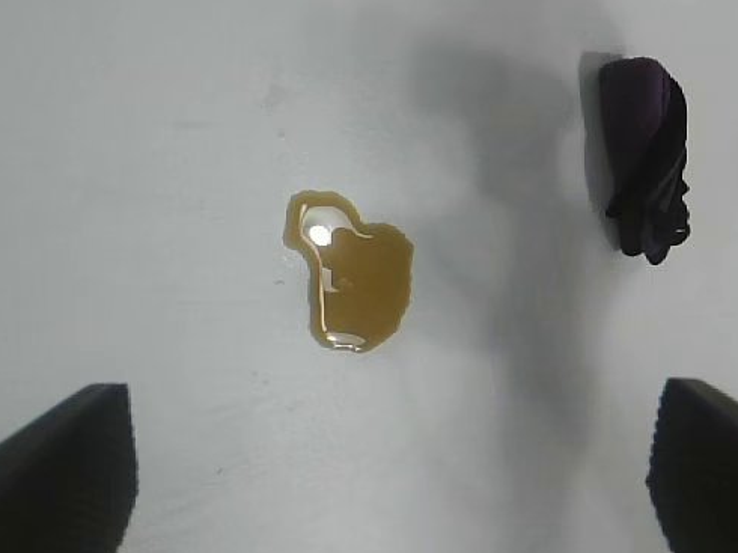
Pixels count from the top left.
Could you tell me how far apart the spot at pixel (339, 472) and the black rag at (643, 157) really are?

approx. 8.6 inches

From this vantage point, how far off is the stain at (351, 279)?

approx. 13.2 inches

What's the distance from my viewpoint to the black rag at (643, 157)?

approx. 15.5 inches

I'd like the distance from the camera to the spot at pixel (491, 534).

approx. 15.9 inches

